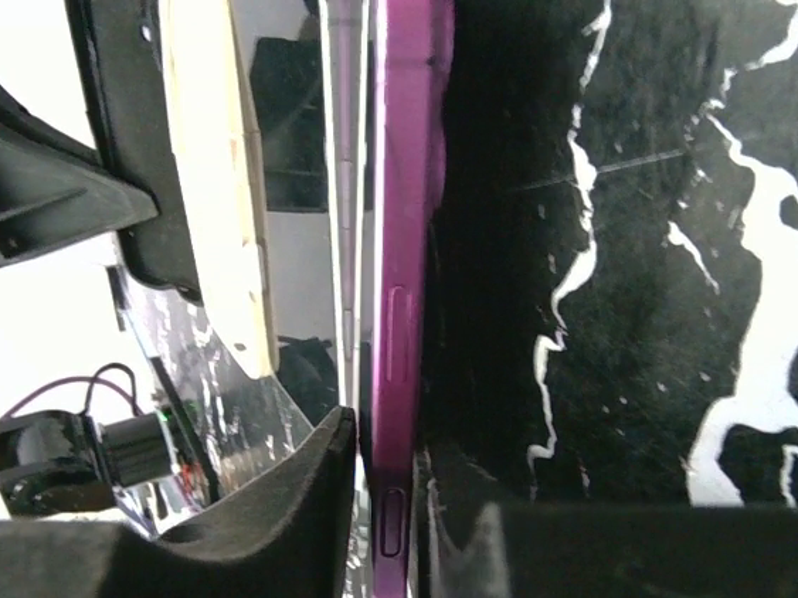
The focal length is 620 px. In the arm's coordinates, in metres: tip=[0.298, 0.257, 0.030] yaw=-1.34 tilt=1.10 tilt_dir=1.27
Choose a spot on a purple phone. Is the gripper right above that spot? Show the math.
Purple phone: pixel (401, 57)
Going straight down, the gripper lands at: (430, 404)
Offset right in the picture ≈ 0.035 m (measured in the arm's xy plane; from this camera angle, the point appears left of the landing spot)
Offset up in the picture ≈ 0.079 m
Picture right, in the arm's axes = (cos(yaw), sin(yaw)) = (cos(-1.34), sin(-1.34)) = (0.229, -0.973)
Picture up, in the arm's axes = (-sin(yaw), cos(yaw)) = (0.973, 0.229)
Move = offset right · picture right + offset up · picture up = 0.035 · (0.229, -0.973) + 0.079 · (0.973, 0.229) = (0.085, -0.016) m
Goal = tip + move = (0.298, 0.257) + (0.085, -0.016) = (0.383, 0.241) m
Length of the move = √(0.085² + (-0.016)²) = 0.086 m
Lined up (within 0.02 m)? 0.086 ≥ 0.02, so no
